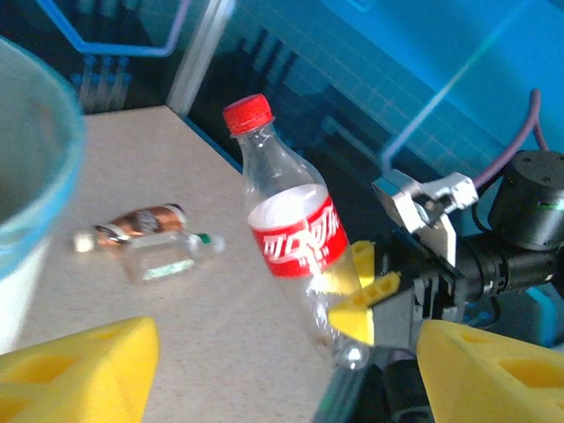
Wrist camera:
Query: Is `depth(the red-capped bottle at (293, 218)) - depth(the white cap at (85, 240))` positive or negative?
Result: negative
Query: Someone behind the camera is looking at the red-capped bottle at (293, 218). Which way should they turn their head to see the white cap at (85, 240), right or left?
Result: left
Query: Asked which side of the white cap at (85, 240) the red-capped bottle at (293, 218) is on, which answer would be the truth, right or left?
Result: right
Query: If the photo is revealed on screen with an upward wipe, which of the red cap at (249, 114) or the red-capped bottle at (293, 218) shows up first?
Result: the red-capped bottle
